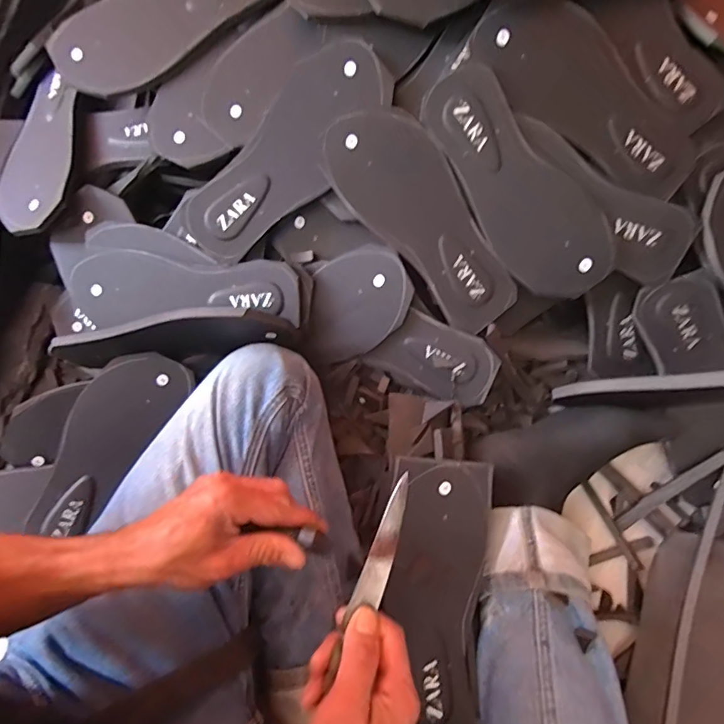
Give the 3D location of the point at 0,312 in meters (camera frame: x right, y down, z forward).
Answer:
(-0.415, -0.057, 0.539)

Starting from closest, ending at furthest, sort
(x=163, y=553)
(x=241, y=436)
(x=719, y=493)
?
(x=163, y=553) < (x=241, y=436) < (x=719, y=493)

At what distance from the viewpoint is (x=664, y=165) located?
465 mm

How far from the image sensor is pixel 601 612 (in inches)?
19.28

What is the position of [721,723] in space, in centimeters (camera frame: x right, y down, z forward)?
(34.0, 34.1, 44.2)

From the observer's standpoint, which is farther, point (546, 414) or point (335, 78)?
point (546, 414)

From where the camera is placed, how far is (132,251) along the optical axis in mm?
502

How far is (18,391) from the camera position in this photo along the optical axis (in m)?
0.564

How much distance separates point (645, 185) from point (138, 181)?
0.535 meters

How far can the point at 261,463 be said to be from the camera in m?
0.429

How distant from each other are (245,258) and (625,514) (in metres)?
0.495

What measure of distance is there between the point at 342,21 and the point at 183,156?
20.8cm

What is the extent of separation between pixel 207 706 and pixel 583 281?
51.0 centimetres

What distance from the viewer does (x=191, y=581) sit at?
305 millimetres

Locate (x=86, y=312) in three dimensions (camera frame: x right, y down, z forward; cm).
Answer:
(-30.2, -5.4, 51.5)

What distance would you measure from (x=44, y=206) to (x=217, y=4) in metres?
0.281

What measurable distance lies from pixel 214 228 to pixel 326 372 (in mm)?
193

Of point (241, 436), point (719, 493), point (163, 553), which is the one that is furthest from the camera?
point (719, 493)

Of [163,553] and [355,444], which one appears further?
[355,444]

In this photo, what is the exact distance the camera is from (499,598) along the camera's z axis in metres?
0.444

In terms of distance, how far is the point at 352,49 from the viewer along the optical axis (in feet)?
1.487

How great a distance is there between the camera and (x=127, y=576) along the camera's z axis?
30.1 centimetres

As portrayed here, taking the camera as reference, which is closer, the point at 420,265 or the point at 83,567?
the point at 83,567
